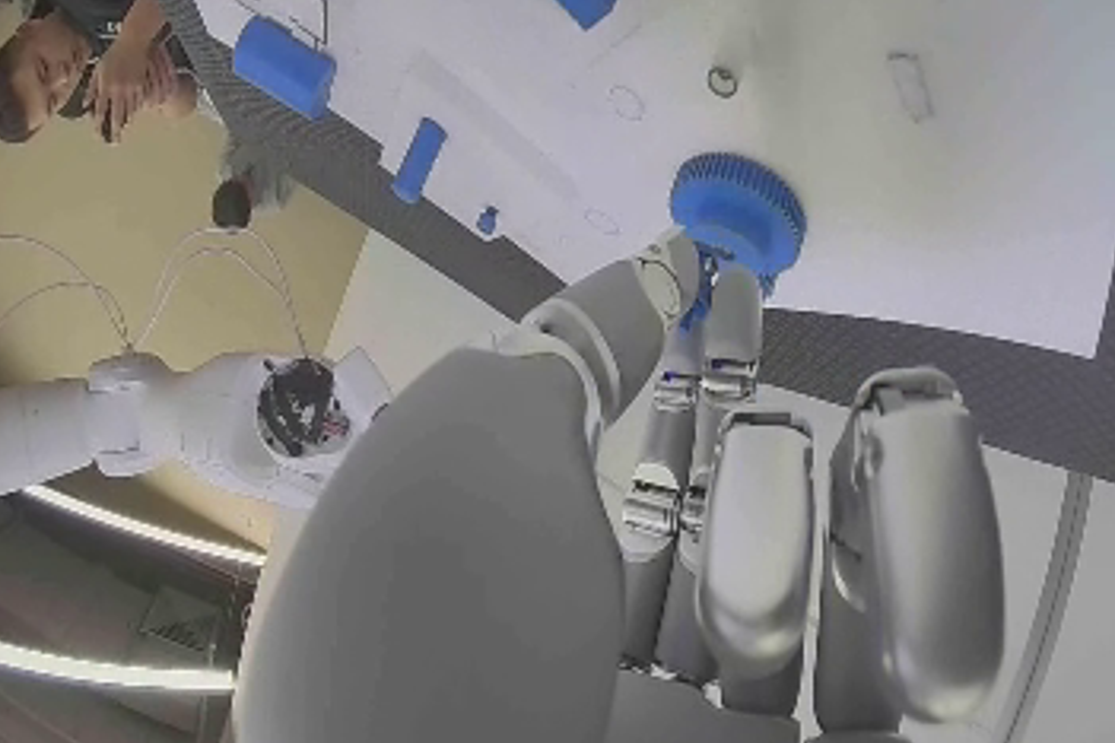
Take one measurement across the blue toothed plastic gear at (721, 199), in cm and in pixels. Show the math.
Physical size ≈ 5.9 cm
Endpoints: (678, 171), (798, 249)
Size in the image = √((798 - 678)² + (249 - 171)²) = 143 px
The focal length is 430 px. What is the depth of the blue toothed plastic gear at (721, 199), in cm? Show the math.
Depth = focal length · physical size / size in the image = 430 · 5.9 / 143 = 17.7 cm
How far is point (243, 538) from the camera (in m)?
2.45
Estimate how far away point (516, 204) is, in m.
0.30
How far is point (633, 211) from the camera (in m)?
0.24
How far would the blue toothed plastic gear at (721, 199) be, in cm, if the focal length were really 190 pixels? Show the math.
Depth = focal length · physical size / size in the image = 190 · 5.9 / 143 = 7.8 cm
